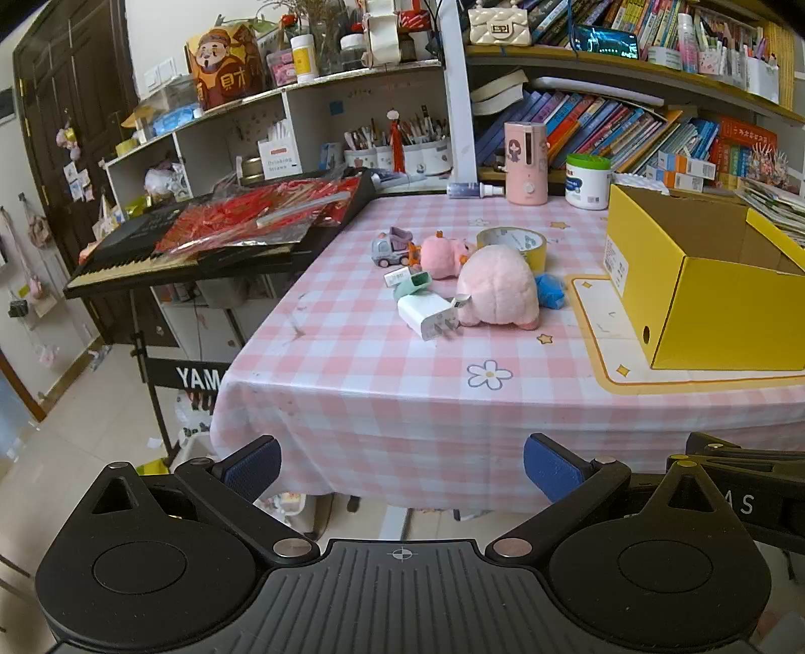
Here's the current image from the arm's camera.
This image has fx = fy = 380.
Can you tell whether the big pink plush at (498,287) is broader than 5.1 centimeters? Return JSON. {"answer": true}
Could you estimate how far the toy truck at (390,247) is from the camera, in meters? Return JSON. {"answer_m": 0.499}
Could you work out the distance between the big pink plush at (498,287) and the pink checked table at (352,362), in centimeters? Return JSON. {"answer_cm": 15.5}
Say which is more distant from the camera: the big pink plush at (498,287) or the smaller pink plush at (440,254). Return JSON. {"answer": "smaller pink plush"}
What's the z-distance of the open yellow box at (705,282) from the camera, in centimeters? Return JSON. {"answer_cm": 23.3}
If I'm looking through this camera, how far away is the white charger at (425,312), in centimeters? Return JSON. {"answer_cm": 36.5}
